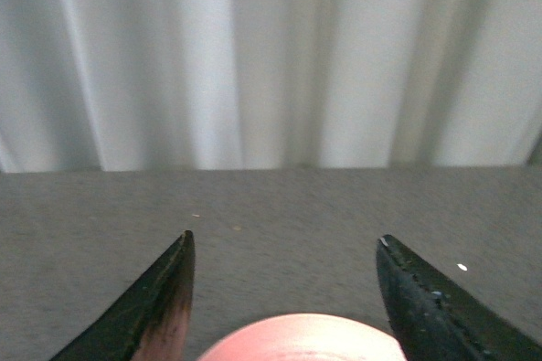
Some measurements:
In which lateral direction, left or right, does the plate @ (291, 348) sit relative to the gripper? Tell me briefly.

Right, judging by the image.

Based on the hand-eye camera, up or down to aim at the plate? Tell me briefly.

Down, toward the plate.

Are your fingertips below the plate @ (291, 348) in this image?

No.

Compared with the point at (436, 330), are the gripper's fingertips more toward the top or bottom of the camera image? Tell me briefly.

The gripper's fingertips are closer to the top edge than the point at (436, 330).

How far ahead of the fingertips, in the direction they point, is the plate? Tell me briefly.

Roughly 107 mm.

